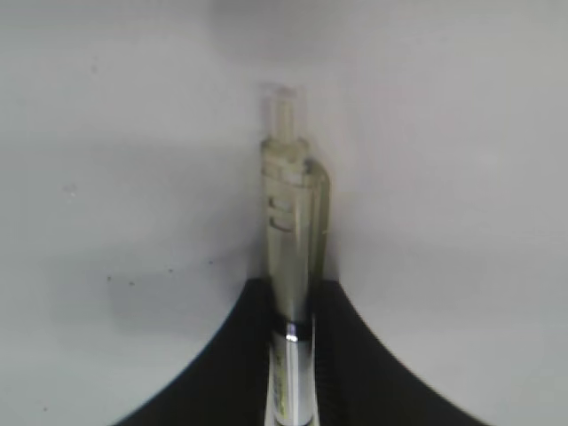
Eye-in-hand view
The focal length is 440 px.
Query: Is the spot at pixel [213, 283] more in the foreground than the spot at pixel [329, 46]?
Result: nope
Query: depth of the spot at pixel [52, 231]
Result: 10.7 centimeters
Query: How far does the camera sit from the spot at pixel [341, 305]?
Result: 10.1 centimeters
Query: The spot at pixel [196, 318] and the spot at pixel [374, 406]: which one is nearer to the camera?
Result: the spot at pixel [374, 406]
